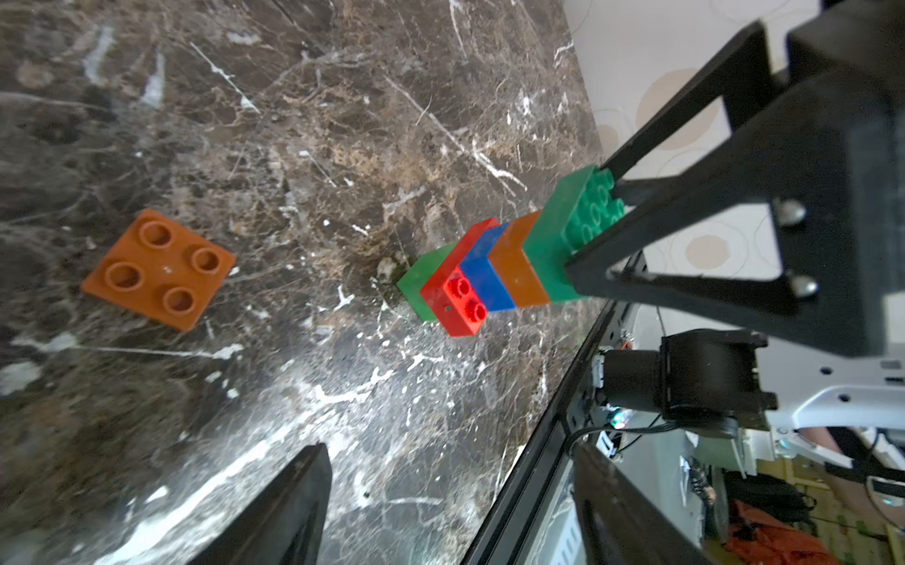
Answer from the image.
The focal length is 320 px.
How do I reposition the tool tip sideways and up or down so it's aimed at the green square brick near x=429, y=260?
left: 0.013 m, up: 0.007 m
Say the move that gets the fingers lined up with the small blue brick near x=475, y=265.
right: 0.014 m, up: 0.024 m
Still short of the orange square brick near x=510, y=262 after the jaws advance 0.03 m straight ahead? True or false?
true
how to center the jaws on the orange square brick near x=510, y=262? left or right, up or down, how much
right: 0.028 m, up: 0.031 m
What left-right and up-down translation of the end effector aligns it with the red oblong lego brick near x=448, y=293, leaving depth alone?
left: 0.000 m, up: 0.012 m
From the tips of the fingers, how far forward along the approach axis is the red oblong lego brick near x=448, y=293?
about 0.077 m
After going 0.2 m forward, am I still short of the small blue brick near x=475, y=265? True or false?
false
